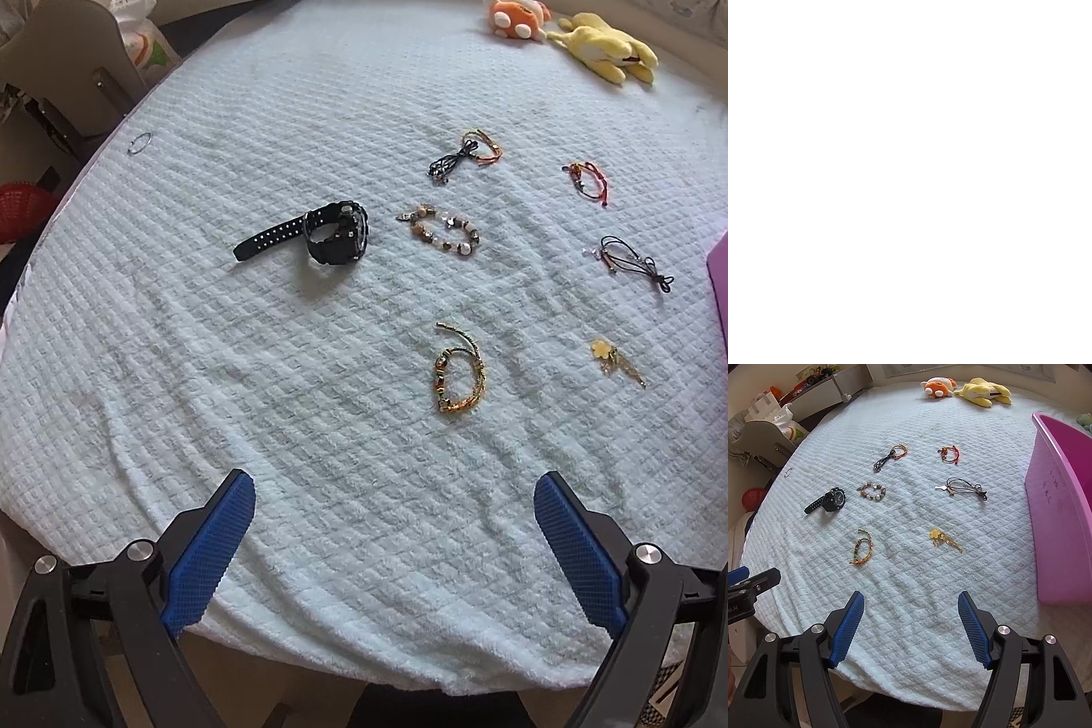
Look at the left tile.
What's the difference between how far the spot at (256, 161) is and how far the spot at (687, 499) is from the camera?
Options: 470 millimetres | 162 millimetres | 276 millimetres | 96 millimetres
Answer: 162 millimetres
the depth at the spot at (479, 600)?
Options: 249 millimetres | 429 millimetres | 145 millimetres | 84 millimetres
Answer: 249 millimetres
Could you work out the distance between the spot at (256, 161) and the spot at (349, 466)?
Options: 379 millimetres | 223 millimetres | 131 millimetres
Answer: 379 millimetres
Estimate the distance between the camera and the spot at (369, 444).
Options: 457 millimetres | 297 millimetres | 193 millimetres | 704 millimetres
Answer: 297 millimetres
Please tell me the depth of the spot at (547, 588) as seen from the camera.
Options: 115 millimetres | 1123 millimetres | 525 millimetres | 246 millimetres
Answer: 246 millimetres
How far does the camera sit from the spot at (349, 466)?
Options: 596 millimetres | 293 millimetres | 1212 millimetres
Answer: 293 millimetres
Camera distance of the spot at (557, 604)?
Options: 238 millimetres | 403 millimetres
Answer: 238 millimetres
